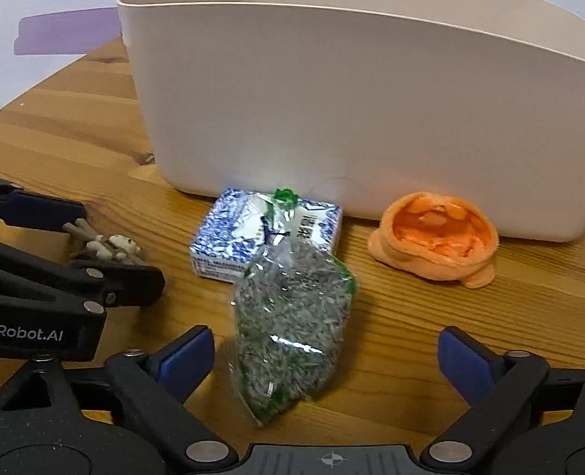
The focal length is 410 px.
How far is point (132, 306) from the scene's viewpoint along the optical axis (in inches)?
6.79

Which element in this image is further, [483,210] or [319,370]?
[483,210]

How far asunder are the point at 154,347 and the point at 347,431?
0.090 m

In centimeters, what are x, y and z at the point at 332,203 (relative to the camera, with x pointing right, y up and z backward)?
(2.1, 1.7, -21.0)

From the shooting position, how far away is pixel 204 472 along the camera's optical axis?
0.177 ft

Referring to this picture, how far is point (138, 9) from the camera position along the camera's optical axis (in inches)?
6.01

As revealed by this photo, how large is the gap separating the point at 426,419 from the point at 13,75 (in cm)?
109.5

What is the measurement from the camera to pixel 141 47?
169 millimetres

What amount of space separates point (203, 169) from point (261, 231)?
0.173ft

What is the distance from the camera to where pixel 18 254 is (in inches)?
4.69

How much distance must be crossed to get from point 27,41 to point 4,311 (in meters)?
0.953

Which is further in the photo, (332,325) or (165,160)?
(165,160)

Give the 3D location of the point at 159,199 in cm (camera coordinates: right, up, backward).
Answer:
(-8.3, 2.3, -24.5)

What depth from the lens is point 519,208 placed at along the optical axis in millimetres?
192

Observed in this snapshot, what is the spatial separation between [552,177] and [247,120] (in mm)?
151

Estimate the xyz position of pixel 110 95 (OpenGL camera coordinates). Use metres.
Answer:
(-0.179, 0.136, -0.355)

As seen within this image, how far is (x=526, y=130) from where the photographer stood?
0.515 feet

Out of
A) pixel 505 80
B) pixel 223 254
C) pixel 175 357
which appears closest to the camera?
pixel 175 357

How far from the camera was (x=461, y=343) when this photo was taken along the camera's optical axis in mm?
111

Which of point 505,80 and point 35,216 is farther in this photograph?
point 35,216

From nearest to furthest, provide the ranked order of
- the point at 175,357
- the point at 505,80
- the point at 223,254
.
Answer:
the point at 175,357, the point at 505,80, the point at 223,254

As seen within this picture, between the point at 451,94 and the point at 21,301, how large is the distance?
0.172m

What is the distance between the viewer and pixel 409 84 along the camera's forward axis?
0.505 ft
